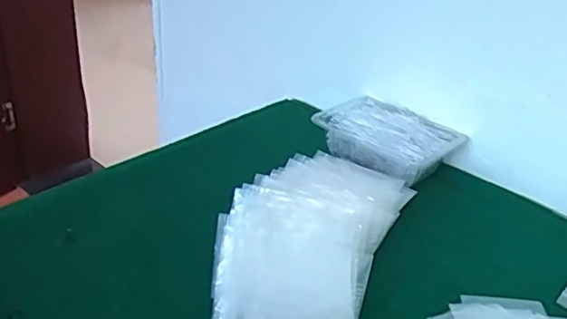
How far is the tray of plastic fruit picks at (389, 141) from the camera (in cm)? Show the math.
Edges: (315, 113), (439, 164)
Real span ≈ 18.4 cm
Span in the image = sqrt((439 - 315)^2 + (164 - 113)^2) = 134 px
Focal length ≈ 590 px
Depth = focal length * real span / span in the image = 590 * 18.4 / 134 = 81.0 cm
